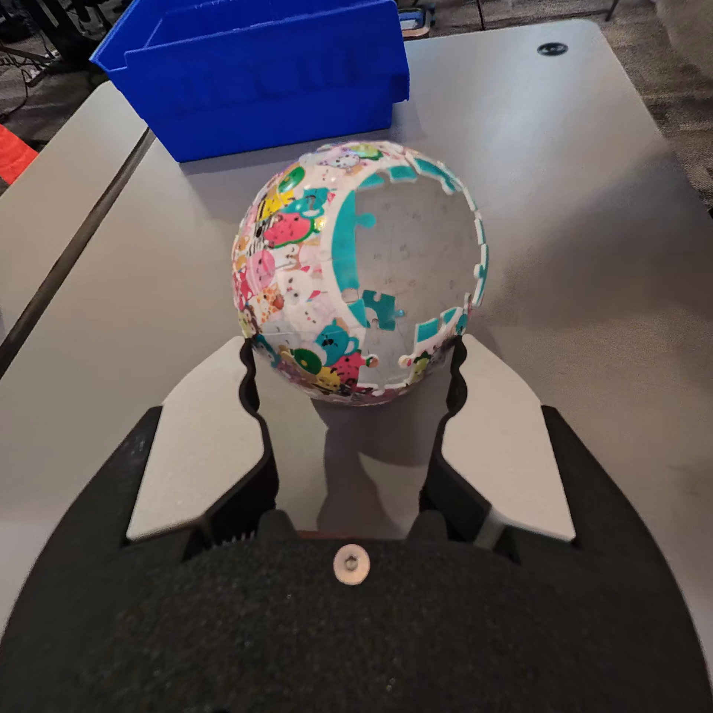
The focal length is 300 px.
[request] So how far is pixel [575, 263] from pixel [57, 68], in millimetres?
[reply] 3900 millimetres.
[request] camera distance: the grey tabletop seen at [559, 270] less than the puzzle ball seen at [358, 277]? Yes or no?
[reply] No.
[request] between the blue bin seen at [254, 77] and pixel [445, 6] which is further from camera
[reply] Pixel [445, 6].
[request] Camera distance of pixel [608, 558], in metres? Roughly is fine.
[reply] 0.05 metres.
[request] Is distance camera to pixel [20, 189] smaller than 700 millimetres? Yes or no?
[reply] Yes.
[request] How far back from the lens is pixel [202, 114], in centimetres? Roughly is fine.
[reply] 32 centimetres.
